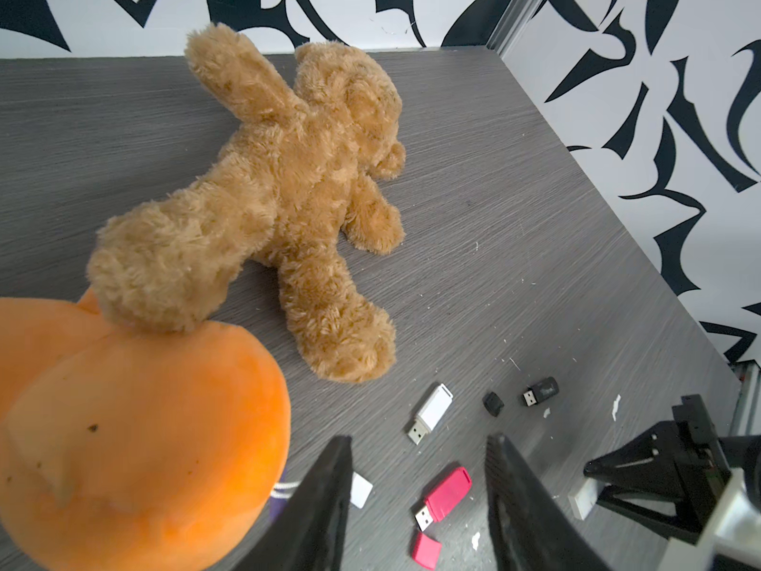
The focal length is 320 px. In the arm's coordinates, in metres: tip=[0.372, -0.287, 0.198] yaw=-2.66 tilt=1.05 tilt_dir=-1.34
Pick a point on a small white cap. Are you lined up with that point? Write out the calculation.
Small white cap: pixel (361, 489)
Spot straight below the gripper: (317, 466)
Offset right in the image ≈ 0.034 m
Offset up in the image ≈ -0.014 m
Image right, in the arm's axes = (cos(yaw), sin(yaw)) = (cos(-2.66), sin(-2.66)) = (-0.886, -0.463)
Image up, in the arm's axes = (-sin(yaw), cos(yaw)) = (0.463, -0.886)
Move = offset right * image right + offset up * image up = 0.034 * (-0.886, -0.463) + (-0.014) * (0.463, -0.886) = (-0.037, -0.003) m
Goal = tip + move = (0.372, -0.287) + (-0.037, -0.003) = (0.335, -0.290) m
Distance to move = sqrt((-0.037)^2 + (-0.003)^2) = 0.037 m
Lined up (within 0.02 m)? 0.037 >= 0.02, so no
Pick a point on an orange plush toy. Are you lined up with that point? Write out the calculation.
Orange plush toy: pixel (112, 420)
Spot straight below the gripper: (317, 466)
Offset right in the image ≈ -0.102 m
Offset up in the image ≈ 0.014 m
Image right, in the arm's axes = (cos(yaw), sin(yaw)) = (cos(-2.66), sin(-2.66)) = (-0.886, -0.463)
Image up, in the arm's axes = (-sin(yaw), cos(yaw)) = (0.463, -0.886)
Move = offset right * image right + offset up * image up = -0.102 * (-0.886, -0.463) + 0.014 * (0.463, -0.886) = (0.097, 0.035) m
Goal = tip + move = (0.372, -0.287) + (0.097, 0.035) = (0.469, -0.252) m
Distance to move = sqrt(0.097^2 + 0.035^2) = 0.103 m
Lined up (within 0.02 m)? 0.103 >= 0.02, so no
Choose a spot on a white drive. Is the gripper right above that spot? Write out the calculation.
White drive: pixel (430, 413)
Spot straight below the gripper: (317, 466)
Offset right in the image ≈ 0.093 m
Offset up in the image ≈ 0.039 m
Image right, in the arm's axes = (cos(yaw), sin(yaw)) = (cos(-2.66), sin(-2.66)) = (-0.886, -0.463)
Image up, in the arm's axes = (-sin(yaw), cos(yaw)) = (0.463, -0.886)
Move = offset right * image right + offset up * image up = 0.093 * (-0.886, -0.463) + 0.039 * (0.463, -0.886) = (-0.064, -0.078) m
Goal = tip + move = (0.372, -0.287) + (-0.064, -0.078) = (0.308, -0.365) m
Distance to move = sqrt((-0.064)^2 + (-0.078)^2) = 0.101 m
Lined up (within 0.02 m)? 0.101 >= 0.02, so no
